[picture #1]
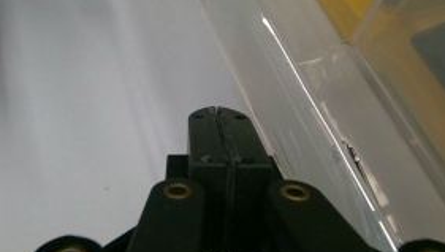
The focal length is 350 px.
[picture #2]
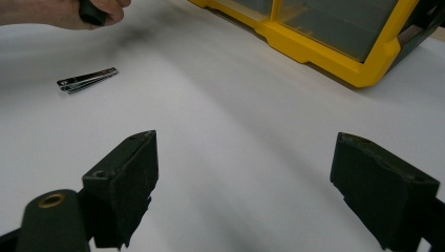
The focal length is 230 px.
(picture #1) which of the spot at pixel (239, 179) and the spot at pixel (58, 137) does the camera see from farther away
That would be the spot at pixel (58, 137).
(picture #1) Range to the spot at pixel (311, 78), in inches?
Looks like 8.1 in.
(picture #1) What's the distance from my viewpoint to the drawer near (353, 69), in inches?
Roughly 8.2 in.
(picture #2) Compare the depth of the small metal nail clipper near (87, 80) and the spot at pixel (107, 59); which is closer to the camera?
The small metal nail clipper near (87, 80) sits closer.
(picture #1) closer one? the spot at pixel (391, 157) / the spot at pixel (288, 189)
The spot at pixel (288, 189), by the look of it.
